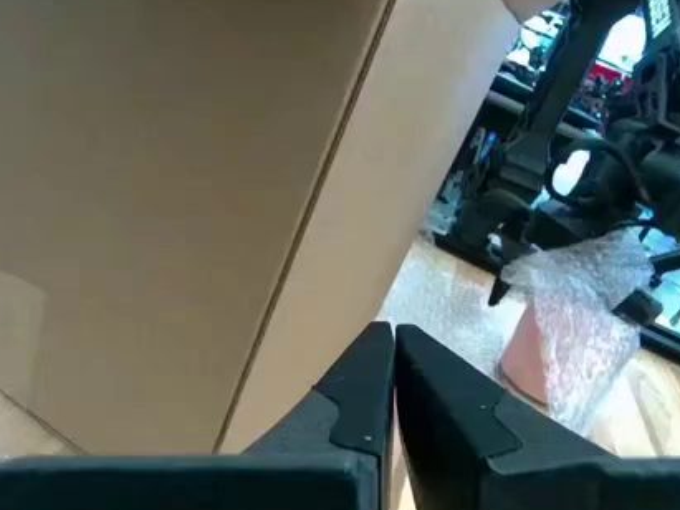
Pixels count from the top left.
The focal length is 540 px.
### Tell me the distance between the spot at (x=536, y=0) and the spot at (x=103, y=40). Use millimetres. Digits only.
221

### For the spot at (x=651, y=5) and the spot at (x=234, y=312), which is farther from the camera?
spot at (x=651, y=5)

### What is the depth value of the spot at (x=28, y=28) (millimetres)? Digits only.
204

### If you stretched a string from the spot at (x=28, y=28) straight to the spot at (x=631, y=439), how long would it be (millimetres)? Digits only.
542

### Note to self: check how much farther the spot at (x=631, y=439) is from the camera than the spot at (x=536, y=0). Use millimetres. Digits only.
200

